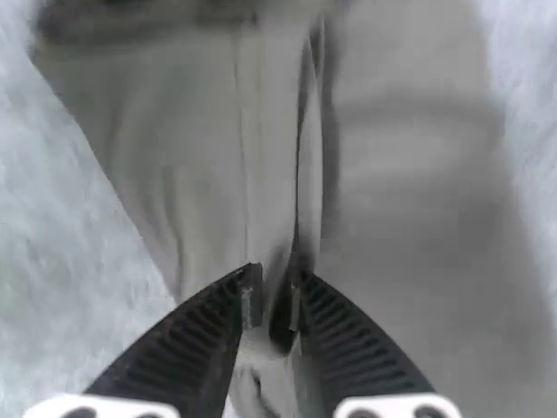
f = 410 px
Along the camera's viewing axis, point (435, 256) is 16.1cm out.
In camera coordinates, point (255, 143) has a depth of 14.4cm.
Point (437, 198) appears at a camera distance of 15.2cm.
